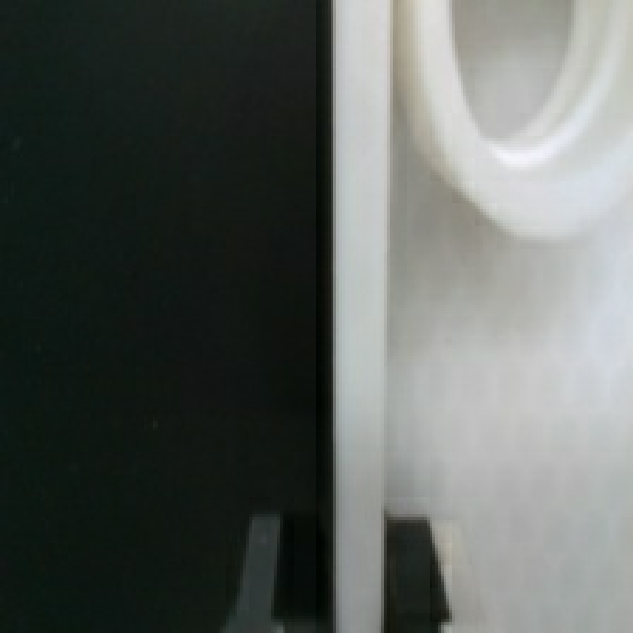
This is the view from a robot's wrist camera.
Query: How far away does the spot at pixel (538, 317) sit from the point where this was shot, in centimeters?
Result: 7.2
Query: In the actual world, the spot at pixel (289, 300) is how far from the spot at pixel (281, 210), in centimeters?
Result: 0.9
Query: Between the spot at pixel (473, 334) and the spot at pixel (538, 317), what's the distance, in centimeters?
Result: 1.0
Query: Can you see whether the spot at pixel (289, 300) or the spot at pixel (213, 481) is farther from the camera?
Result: spot at pixel (213, 481)
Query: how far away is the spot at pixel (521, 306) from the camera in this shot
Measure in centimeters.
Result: 7.2
